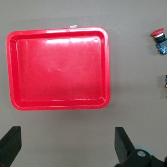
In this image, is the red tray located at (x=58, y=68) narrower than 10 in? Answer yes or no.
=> No.
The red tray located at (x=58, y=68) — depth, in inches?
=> 21.2
